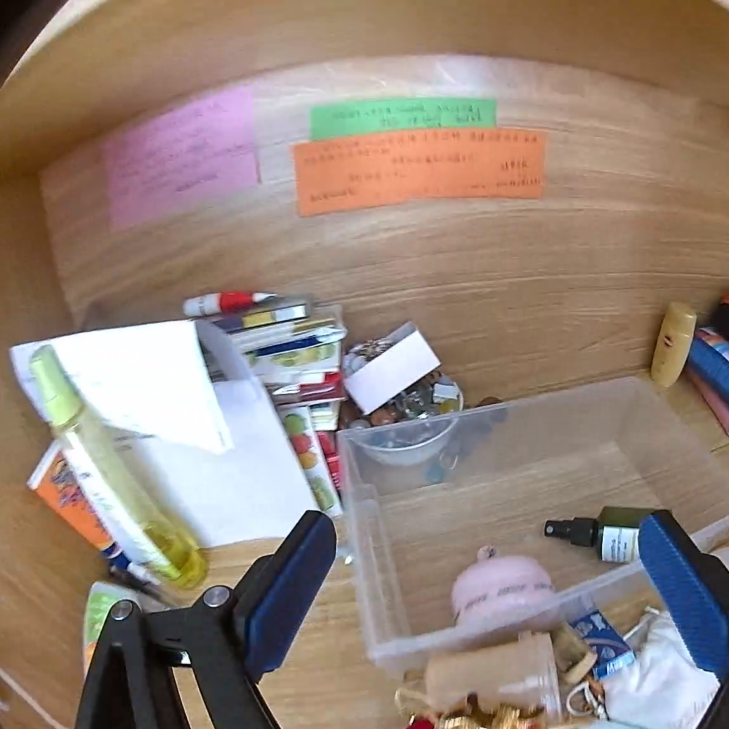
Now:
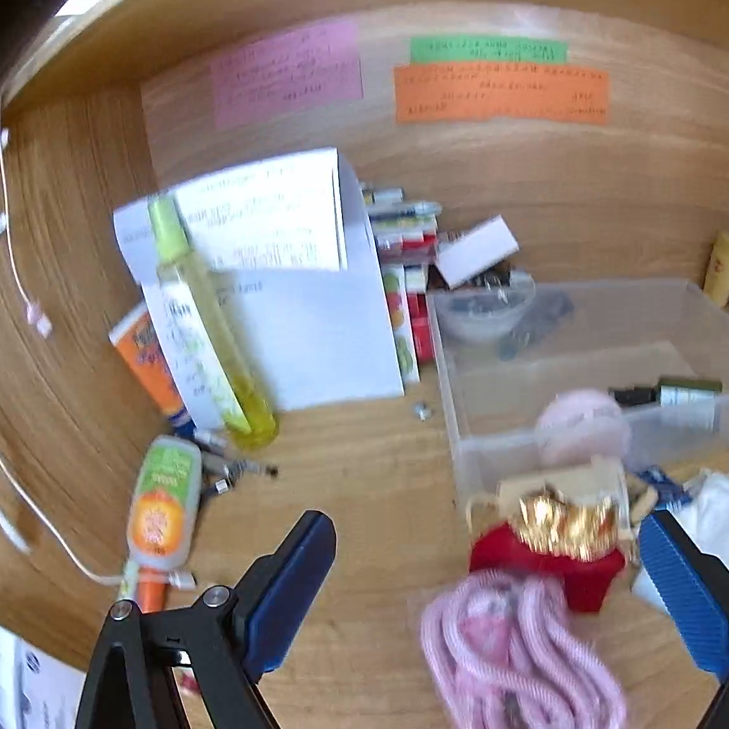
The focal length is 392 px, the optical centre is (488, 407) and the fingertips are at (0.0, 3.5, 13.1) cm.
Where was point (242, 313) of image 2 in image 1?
[147, 459]
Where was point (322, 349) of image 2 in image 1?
[235, 494]
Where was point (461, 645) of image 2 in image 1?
out of view
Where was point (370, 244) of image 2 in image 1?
[262, 399]
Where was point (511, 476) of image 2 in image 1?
[438, 658]
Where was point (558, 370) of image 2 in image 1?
[491, 493]
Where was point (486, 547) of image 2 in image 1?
out of view
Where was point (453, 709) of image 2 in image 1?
out of view
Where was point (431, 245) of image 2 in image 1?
[336, 381]
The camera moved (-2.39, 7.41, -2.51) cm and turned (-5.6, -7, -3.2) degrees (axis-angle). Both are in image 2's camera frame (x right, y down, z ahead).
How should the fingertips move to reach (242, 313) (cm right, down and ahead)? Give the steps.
Match in image 1: (147, 459)
Lens distortion: too large to triangulate
Depth ≈ 24.4 cm
Right of the camera ≈ -18.4 cm
Down from the camera ≈ -7.1 cm
From the fingertips = (right, down, depth) - fingertips = (-18.4, -7.1, 24.4) - (0.0, 3.5, 13.1) = (-18.4, -10.6, 11.3) cm
Between the fingers? no
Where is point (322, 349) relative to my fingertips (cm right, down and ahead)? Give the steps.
Match in image 1: (235, 494)
Lens distortion: too large to triangulate
Depth ≈ 28.3 cm
Right of the camera ≈ -12.9 cm
Down from the camera ≈ -4.6 cm
From the fingertips = (right, down, depth) - fingertips = (-12.9, -4.6, 28.3) - (0.0, 3.5, 13.1) = (-12.9, -8.1, 15.2) cm
Between the fingers? no
